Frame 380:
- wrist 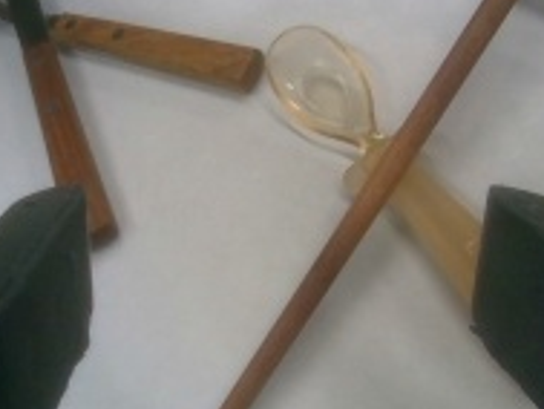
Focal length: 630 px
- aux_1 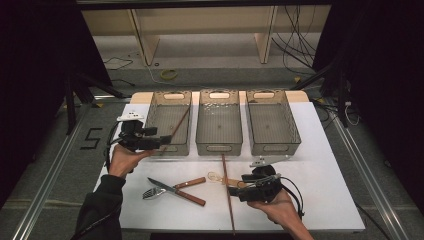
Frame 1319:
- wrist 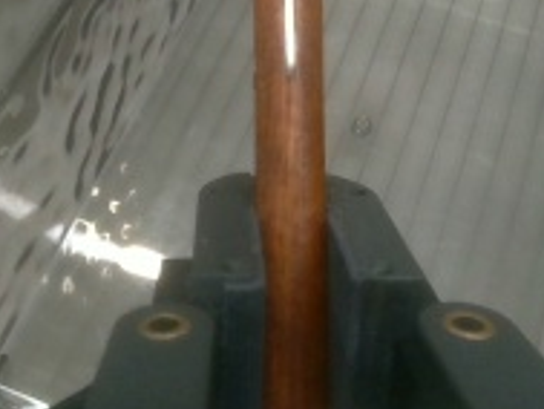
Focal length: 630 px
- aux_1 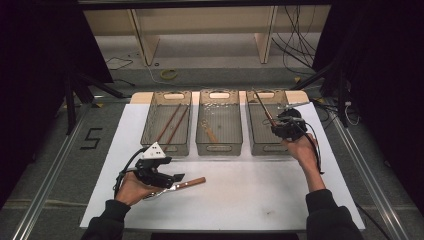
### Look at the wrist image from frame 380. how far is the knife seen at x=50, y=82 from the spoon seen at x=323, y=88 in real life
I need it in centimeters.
Roughly 11 cm.

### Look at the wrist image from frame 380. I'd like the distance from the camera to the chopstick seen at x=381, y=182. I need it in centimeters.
Roughly 17 cm from the viewpoint.

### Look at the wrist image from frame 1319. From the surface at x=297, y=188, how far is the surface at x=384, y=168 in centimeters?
That's roughly 13 cm.

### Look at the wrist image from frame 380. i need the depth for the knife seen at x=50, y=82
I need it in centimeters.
Depth: 24 cm.

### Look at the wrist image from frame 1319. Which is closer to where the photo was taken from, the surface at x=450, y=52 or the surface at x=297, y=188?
It's the surface at x=297, y=188.

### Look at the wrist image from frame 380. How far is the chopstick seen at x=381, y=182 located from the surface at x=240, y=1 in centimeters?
roughly 11 cm

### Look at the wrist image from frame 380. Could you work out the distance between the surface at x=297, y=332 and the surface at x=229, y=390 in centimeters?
Just about 3 cm.

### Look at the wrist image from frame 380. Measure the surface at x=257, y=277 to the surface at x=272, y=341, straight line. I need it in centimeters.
I get 3 cm.

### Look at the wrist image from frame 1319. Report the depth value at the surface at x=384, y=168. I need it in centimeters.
Close to 21 cm.

